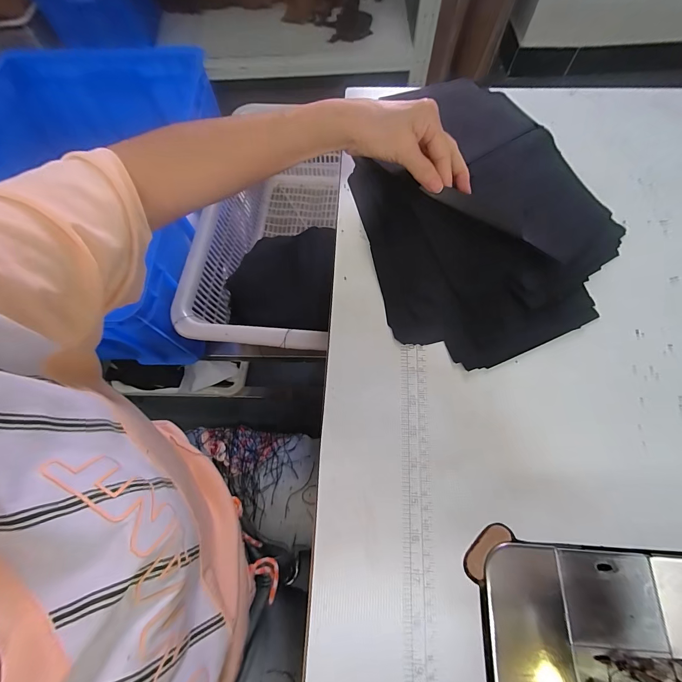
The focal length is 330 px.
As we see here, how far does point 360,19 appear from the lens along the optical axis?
1381mm

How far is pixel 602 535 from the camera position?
0.242m

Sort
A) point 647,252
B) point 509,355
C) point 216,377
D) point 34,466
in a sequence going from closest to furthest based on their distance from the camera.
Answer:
point 34,466
point 509,355
point 647,252
point 216,377

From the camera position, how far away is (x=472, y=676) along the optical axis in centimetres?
21.4

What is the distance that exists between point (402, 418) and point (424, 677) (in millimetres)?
168

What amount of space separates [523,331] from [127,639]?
352mm

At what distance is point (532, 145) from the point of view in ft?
1.160

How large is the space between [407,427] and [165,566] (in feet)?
0.627

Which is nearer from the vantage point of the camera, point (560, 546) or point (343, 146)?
point (560, 546)

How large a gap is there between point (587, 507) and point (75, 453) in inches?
14.04

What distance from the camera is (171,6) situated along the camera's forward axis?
1462 millimetres

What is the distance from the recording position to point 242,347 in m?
0.581

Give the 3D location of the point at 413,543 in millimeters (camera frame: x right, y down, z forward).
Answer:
(54, 151, 243)

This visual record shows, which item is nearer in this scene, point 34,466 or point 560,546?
point 34,466

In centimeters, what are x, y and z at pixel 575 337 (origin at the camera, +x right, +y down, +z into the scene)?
(21.2, -0.3, 29.6)

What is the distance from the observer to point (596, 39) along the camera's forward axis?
1.431m

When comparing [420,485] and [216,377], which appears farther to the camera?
[216,377]

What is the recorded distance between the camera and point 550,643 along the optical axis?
9.98 inches

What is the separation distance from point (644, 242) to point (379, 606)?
0.415m

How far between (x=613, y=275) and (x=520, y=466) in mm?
211

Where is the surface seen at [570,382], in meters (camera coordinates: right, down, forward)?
(0.199, 0.036, 0.283)

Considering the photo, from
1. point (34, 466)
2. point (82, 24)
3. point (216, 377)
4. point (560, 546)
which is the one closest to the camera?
point (34, 466)

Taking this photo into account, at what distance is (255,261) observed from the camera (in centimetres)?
55.9
